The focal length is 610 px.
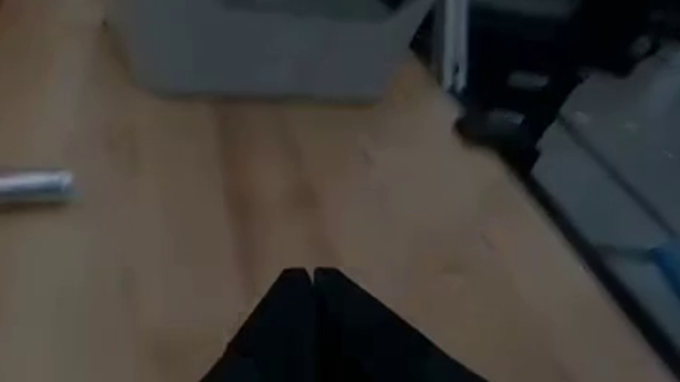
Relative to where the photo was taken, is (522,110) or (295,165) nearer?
(295,165)

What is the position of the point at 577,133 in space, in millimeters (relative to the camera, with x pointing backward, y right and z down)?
(-2862, 1033, -256)

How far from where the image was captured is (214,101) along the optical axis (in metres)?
0.363

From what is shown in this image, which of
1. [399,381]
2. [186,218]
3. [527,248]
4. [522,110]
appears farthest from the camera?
[522,110]

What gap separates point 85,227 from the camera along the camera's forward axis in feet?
0.802

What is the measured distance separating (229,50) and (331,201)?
0.368ft

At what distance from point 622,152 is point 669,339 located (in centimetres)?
274.9

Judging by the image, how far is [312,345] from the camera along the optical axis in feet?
0.246

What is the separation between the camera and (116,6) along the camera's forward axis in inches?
14.25

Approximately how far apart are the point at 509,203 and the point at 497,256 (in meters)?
0.060

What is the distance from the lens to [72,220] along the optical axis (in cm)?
24.4

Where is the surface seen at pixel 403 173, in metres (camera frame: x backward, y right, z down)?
(-0.372, 0.036, -0.011)

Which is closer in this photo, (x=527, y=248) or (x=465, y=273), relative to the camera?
(x=465, y=273)

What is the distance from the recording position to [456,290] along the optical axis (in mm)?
300

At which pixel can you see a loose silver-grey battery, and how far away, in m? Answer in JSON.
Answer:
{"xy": [12, 191], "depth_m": 0.231}

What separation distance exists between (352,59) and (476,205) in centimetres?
11.7

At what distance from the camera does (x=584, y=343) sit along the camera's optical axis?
0.304 meters

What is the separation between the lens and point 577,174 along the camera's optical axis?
2.504 m
